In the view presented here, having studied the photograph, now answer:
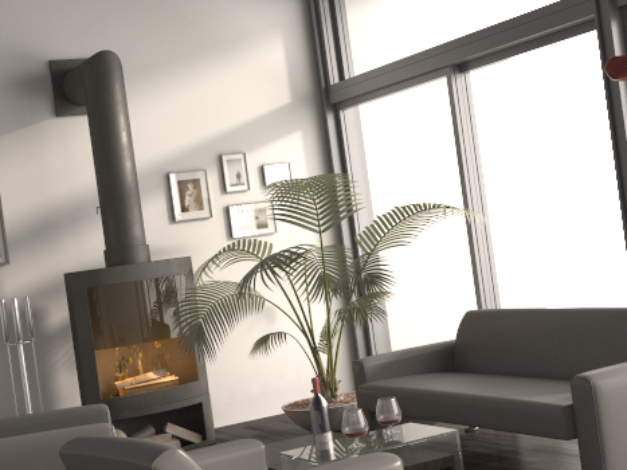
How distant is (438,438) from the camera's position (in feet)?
17.3

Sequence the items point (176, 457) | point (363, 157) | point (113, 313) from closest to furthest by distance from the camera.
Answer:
point (176, 457) < point (113, 313) < point (363, 157)

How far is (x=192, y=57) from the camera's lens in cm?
857

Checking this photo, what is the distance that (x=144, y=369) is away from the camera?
312 inches

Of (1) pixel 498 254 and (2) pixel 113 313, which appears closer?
(2) pixel 113 313

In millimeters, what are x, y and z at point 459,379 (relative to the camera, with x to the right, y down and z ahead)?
(769, 758, 6231)

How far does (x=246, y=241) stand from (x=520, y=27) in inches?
110

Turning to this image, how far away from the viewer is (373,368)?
6.66m

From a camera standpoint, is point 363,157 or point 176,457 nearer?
point 176,457

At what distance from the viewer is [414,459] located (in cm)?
512

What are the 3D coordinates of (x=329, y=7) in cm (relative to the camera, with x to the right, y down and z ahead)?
(12, -172, 898)

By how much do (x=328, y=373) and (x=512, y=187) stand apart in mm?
2850

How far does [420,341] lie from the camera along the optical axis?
9277 millimetres

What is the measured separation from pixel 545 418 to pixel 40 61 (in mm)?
4553

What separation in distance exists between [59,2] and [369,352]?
337 centimetres

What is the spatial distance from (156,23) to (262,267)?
234cm

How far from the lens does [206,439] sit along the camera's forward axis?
7.95 metres

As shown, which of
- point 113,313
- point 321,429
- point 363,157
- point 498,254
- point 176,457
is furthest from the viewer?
point 498,254

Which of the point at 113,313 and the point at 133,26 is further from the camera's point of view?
the point at 133,26

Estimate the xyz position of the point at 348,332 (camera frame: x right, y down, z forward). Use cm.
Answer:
(27, 74, 900)

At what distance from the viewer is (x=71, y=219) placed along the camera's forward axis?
810 cm

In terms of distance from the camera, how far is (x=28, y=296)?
7.58 m

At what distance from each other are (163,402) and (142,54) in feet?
8.17
